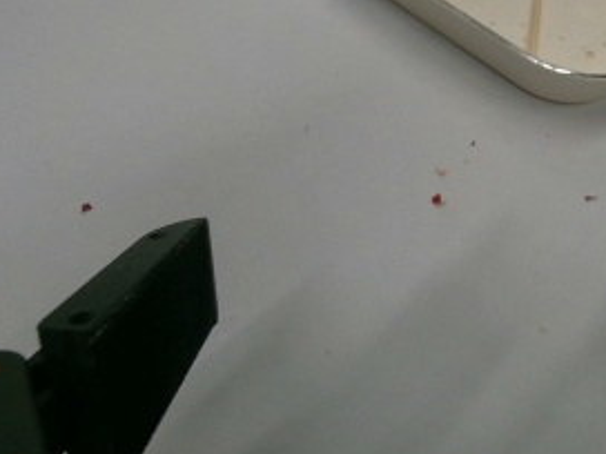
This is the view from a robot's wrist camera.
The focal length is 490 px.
Please estimate how far the spot at pixel (x=210, y=341) lies from the spot at pixel (x=290, y=65). (Unit: millimeters) -> The estimated distance from the spot at pixel (x=290, y=65) to the spot at pixel (x=210, y=341) is 100 millimeters.
Need depth of the spot at pixel (x=174, y=116) from the camera. (Unit: millimeters) -> Relative to the camera, the spot at pixel (x=174, y=116) sits at a depth of 163 millimeters.
the depth at the spot at pixel (x=210, y=341) in millimeters? -> The spot at pixel (x=210, y=341) lies at roughly 125 millimeters from the camera.
Along the viewing direction, how far away is the spot at pixel (x=290, y=65) in millimeters? -> The range from the camera to the spot at pixel (x=290, y=65) is 172 millimeters.
the spot at pixel (x=524, y=306) or the spot at pixel (x=466, y=96) nearer to camera -> The nearer to the camera, of the spot at pixel (x=524, y=306) and the spot at pixel (x=466, y=96), is the spot at pixel (x=524, y=306).
What's the distance to the spot at pixel (x=489, y=79) from the camera position in millimeters? -> Relative to the camera, the spot at pixel (x=489, y=79) sits at a depth of 163 millimeters.
Guess how far the spot at pixel (x=582, y=154) is from the lens. (Unit: millimeters) -> Looking through the camera, the spot at pixel (x=582, y=154) is about 144 millimeters away.
